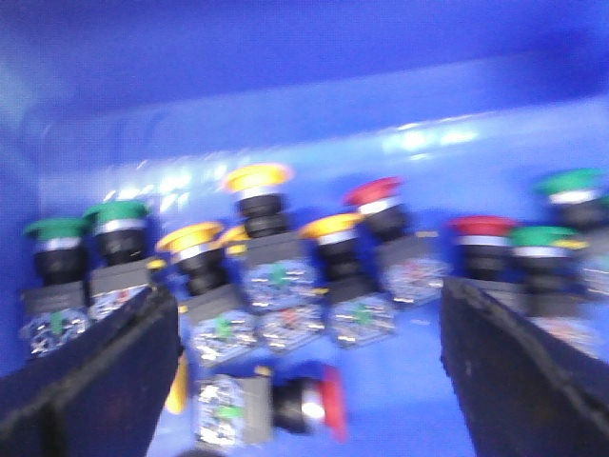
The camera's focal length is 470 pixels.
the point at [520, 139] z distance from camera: 322 mm.
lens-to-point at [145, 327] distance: 95 mm.
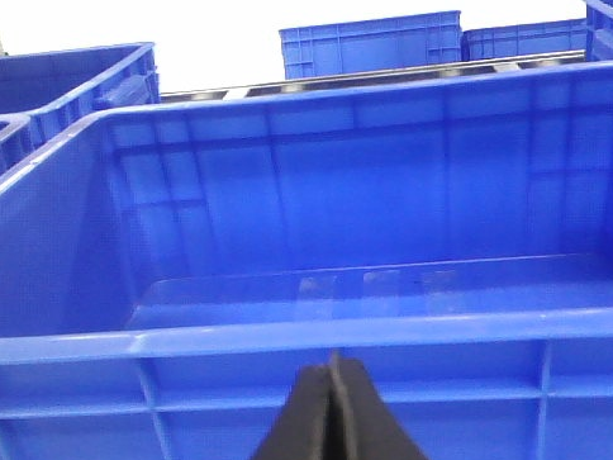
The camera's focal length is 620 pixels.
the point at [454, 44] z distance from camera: 1367 mm.
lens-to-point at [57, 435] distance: 237 mm.
